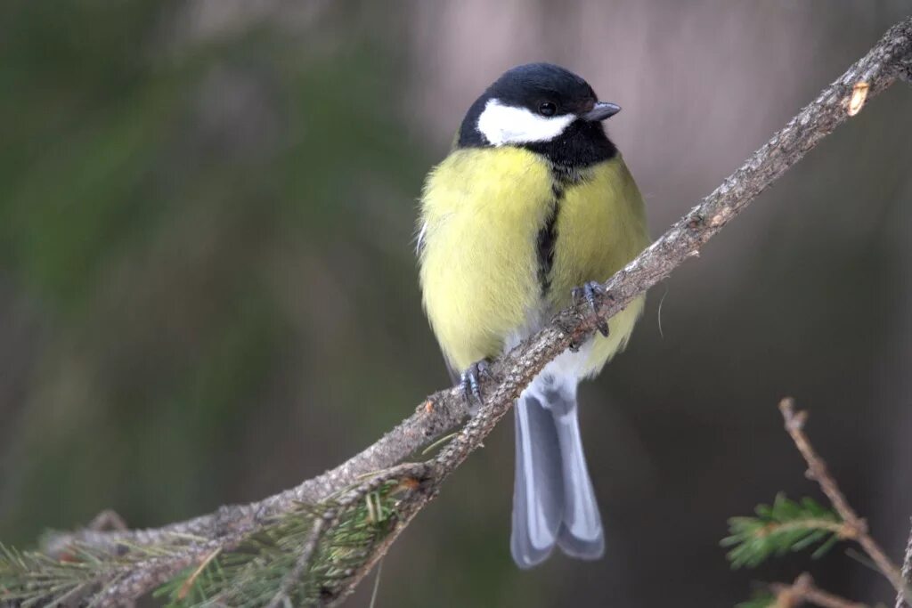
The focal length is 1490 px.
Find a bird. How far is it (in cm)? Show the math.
Location: (526, 271)
Edges: (523, 67), (544, 559)
Size in pixels = sqrt((544 - 523)^2 + (559 - 67)^2) = 492 px
Real size ≈ 14.6 cm
Depth = focal length * real size / size in pixels = 1490 * 14.6 / 492 = 44.2 cm
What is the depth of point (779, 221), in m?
0.509
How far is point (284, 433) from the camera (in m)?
0.495
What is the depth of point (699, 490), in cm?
56.5
